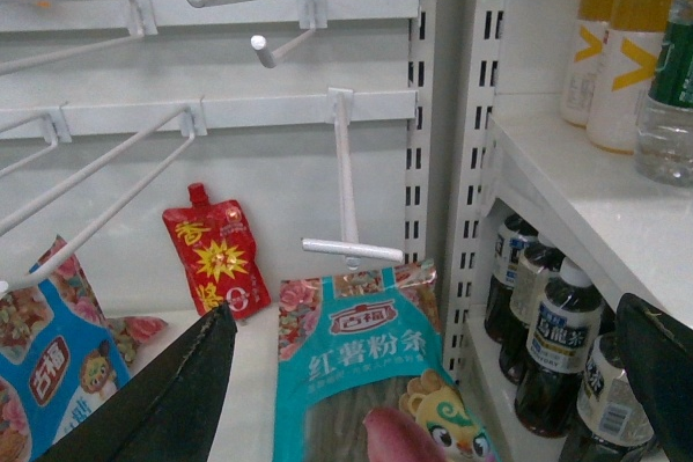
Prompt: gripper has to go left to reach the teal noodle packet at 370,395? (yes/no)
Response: Yes

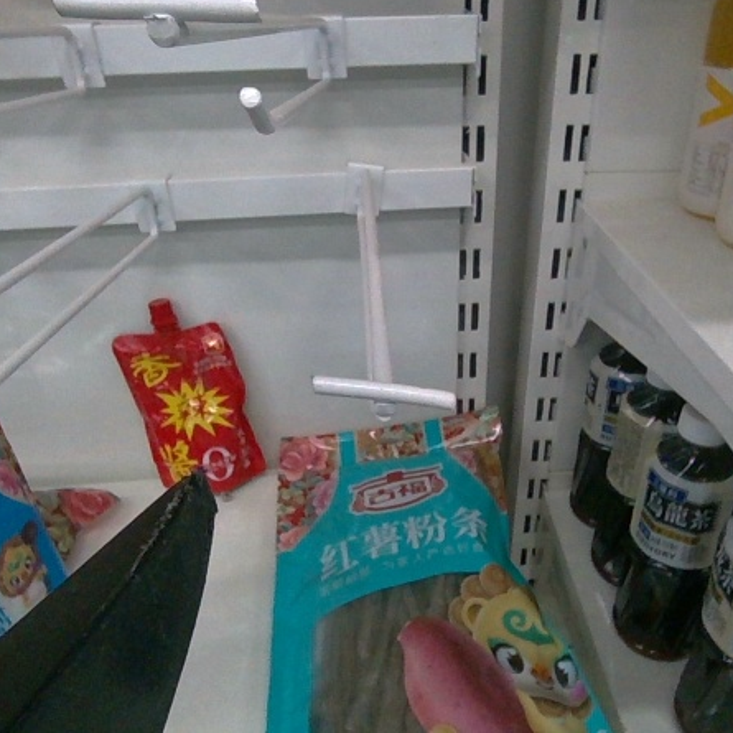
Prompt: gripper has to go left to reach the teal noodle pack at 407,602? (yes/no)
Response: Yes

